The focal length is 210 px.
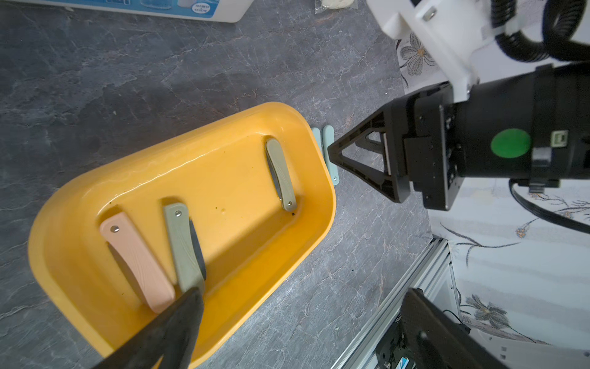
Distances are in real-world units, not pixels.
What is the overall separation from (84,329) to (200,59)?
252mm

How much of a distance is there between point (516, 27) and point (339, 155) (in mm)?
126

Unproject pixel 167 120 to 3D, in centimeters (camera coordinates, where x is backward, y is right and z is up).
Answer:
(-22.1, -14.1, 6.3)

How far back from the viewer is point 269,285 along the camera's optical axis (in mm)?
226

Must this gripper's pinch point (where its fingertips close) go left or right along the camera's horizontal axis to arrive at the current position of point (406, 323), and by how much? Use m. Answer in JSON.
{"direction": "right", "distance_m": 0.046}

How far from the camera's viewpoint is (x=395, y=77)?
52.2cm

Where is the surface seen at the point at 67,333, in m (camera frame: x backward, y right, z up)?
(-0.171, -0.192, -0.117)

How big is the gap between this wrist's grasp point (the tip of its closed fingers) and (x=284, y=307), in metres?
0.234

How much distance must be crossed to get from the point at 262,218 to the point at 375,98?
1.184ft

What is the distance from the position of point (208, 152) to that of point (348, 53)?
1.099 feet

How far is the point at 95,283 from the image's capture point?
168mm

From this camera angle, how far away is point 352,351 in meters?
0.372

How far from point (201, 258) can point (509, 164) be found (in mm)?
266

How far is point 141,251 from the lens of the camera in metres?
0.193

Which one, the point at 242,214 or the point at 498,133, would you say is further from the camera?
the point at 242,214

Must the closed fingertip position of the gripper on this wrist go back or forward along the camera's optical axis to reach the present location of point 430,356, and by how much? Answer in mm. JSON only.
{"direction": "back", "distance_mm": 18}

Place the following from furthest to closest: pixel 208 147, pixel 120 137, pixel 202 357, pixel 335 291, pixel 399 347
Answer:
pixel 399 347 → pixel 335 291 → pixel 208 147 → pixel 120 137 → pixel 202 357

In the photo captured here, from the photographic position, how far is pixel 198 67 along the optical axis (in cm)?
24.2

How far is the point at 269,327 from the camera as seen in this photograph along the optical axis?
28.1 cm

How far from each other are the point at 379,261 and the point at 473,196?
0.332 m

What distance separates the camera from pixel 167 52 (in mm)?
224

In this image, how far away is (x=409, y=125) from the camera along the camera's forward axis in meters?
0.124

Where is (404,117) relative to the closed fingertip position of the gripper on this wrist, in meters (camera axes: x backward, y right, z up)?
(-0.028, 0.063, 0.087)

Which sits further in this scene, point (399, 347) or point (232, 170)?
point (399, 347)

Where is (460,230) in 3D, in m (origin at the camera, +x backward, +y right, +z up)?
(-0.595, 0.467, -0.128)

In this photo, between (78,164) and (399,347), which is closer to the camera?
(78,164)

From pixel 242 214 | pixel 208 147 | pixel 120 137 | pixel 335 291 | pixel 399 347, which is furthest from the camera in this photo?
pixel 399 347
